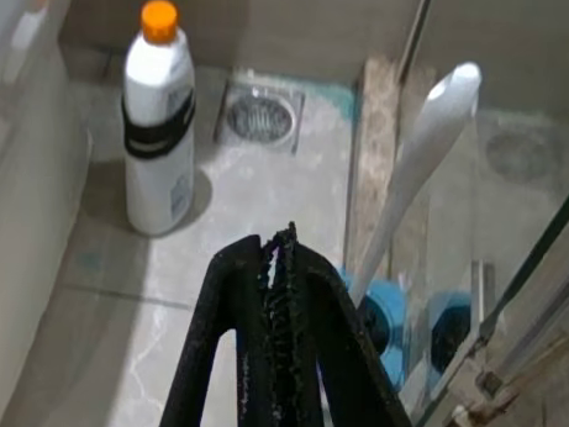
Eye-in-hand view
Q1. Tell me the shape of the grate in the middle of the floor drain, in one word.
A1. Round

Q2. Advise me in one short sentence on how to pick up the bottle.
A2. Grip it around the middle of its body and keep it upright as you lift.

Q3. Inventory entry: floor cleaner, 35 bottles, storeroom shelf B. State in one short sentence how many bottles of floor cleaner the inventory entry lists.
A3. The entry lists 35 bottles of floor cleaner.

Q4. Which object has the greater depth, the point at pixel column 428, row 141 or the spot at pixel column 361, row 216?
A4. spot at pixel column 361, row 216

Q5. How far into the scene is the floor drain at pixel column 258, row 116, counting from the camera, in centimeters?
A5. 95

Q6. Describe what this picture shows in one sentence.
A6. A black gripper points down at a worn tiled floor with a white orange-capped bottle, a metal drain, and a long pale handle near a blue object beside a glass panel.

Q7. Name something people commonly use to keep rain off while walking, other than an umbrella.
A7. A raincoat

